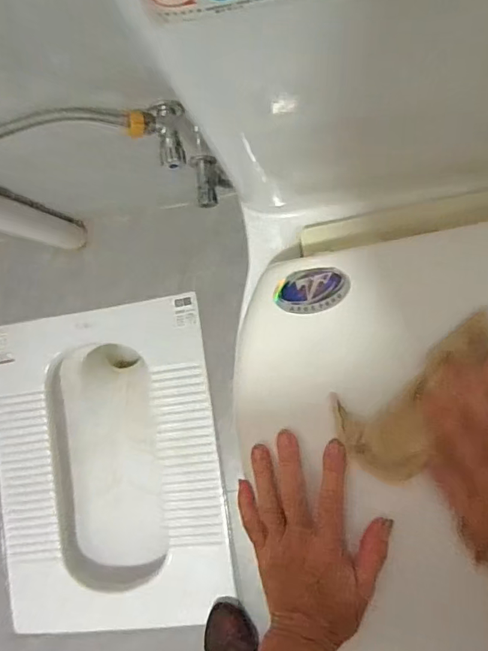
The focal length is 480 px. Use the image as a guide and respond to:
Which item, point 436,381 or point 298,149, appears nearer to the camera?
point 436,381

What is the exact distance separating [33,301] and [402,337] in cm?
85.4

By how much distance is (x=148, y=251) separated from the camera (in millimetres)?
917

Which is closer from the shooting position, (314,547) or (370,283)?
(314,547)

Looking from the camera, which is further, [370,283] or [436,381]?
[370,283]

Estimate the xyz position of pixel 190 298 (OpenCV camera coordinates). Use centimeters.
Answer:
(-9.9, -5.1, 90.0)

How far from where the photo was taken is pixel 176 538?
90.9 centimetres

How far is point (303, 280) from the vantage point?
404 mm

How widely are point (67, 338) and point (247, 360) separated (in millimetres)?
625

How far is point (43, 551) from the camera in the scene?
955 millimetres

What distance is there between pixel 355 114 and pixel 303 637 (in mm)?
422

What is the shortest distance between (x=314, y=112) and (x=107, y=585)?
2.981 feet

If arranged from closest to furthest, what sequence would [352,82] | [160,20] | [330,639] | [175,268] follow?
[160,20], [330,639], [352,82], [175,268]

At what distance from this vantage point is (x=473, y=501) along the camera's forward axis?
1.154ft

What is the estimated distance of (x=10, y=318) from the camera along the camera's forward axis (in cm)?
103.4

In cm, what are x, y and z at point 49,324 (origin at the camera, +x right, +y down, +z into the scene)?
(-37.9, -0.3, 94.5)

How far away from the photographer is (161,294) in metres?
0.92

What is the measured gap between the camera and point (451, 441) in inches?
14.17

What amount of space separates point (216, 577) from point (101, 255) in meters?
0.64

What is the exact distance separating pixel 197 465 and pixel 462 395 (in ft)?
2.07

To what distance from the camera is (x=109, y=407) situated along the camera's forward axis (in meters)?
1.05

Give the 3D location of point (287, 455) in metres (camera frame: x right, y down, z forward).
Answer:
(0.036, 0.106, 0.401)

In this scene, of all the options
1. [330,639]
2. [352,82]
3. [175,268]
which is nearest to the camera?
[330,639]
